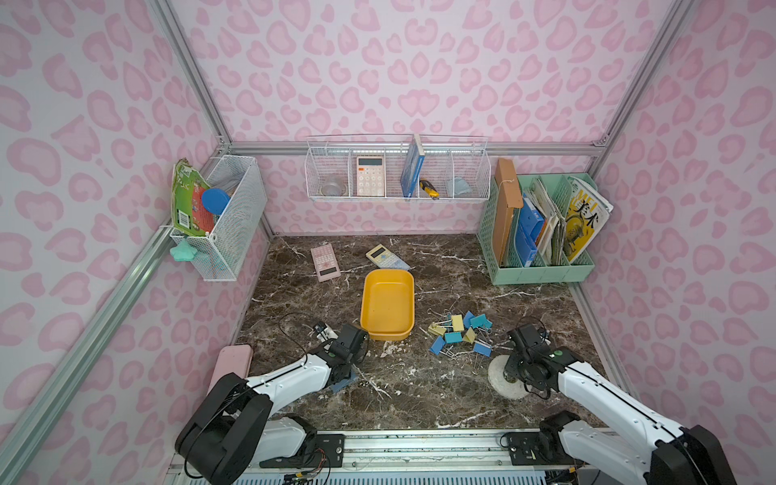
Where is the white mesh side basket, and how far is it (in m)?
(243, 178), 0.837 m
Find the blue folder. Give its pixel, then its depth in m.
(530, 223), 0.984 m
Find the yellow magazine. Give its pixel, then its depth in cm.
(589, 210), 99.2 cm
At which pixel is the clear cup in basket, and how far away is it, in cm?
(329, 189), 98.0 cm
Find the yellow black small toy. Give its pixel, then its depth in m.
(425, 184), 0.980 m
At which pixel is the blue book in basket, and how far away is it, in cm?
(413, 166), 88.9 cm
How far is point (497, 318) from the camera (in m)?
0.989
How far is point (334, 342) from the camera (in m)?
0.710
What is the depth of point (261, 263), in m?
1.198
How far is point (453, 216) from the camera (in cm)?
121.7
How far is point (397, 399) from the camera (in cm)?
83.1
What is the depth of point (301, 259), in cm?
115.9
